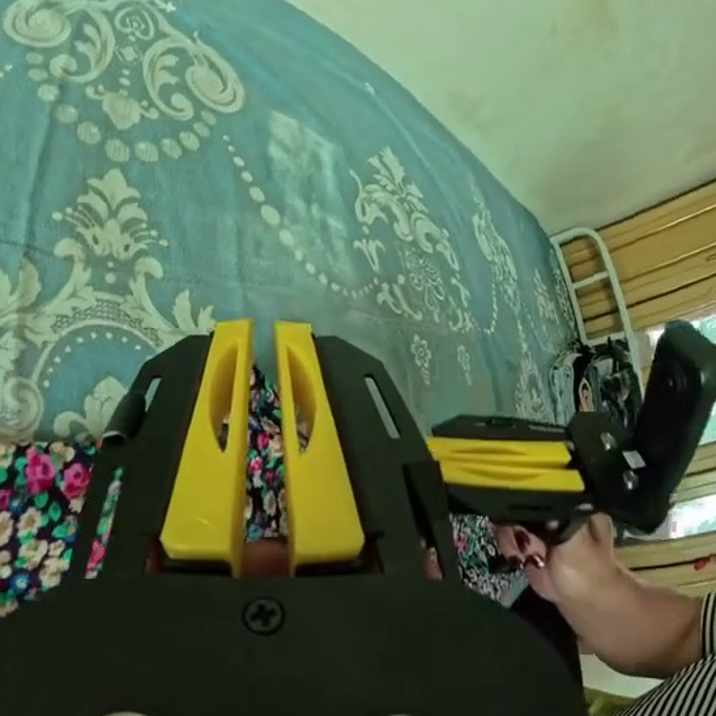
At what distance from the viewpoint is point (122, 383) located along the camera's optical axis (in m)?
0.19

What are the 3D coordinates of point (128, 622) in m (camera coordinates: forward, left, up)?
(0.040, 0.032, -0.042)

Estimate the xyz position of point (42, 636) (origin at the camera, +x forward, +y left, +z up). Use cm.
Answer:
(3.2, 4.4, -4.5)

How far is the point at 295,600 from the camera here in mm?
51

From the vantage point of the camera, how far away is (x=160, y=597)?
45 millimetres

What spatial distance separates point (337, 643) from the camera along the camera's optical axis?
0.152 ft

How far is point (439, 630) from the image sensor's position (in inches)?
2.00

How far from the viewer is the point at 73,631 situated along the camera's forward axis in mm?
35

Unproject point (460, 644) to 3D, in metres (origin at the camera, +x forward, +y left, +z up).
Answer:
(0.049, -0.019, -0.045)

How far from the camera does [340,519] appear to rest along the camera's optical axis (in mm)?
70

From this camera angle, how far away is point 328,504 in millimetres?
72

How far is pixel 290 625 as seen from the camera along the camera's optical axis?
4.7 centimetres
